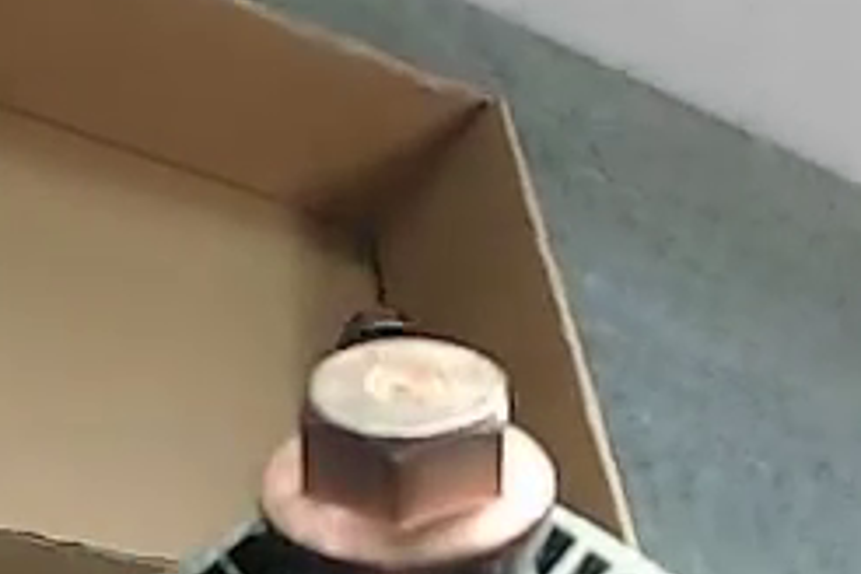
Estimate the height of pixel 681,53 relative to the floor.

17 mm.

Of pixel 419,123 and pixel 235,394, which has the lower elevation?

Pixel 235,394.

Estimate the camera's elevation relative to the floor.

228 mm.

